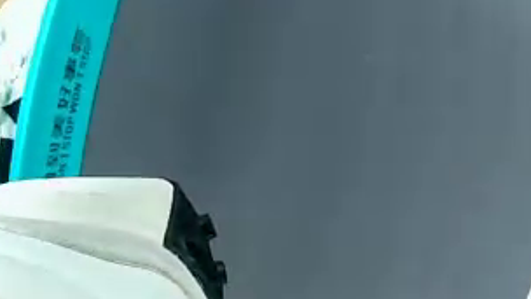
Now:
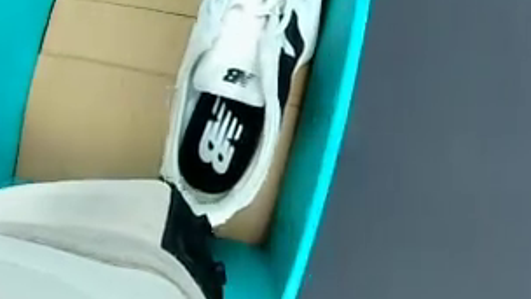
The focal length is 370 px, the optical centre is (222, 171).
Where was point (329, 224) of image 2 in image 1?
hidden
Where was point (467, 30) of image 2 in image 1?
[271, 70]
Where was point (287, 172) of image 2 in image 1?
hidden
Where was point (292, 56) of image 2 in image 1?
hidden
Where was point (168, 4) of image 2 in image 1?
out of view
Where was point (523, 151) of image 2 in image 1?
[360, 201]
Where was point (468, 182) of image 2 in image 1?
[277, 243]
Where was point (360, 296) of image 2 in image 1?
out of view
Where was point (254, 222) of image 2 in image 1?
hidden
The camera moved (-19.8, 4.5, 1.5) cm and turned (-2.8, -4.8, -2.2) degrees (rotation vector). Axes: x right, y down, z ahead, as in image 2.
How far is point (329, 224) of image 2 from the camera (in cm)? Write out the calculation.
In image 1: hidden, so can't triangulate
Depth ≈ 36.9 cm
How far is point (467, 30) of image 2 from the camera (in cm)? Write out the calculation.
In image 1: (271, 70)
Lens distortion: too large to triangulate
Depth ≈ 33.5 cm
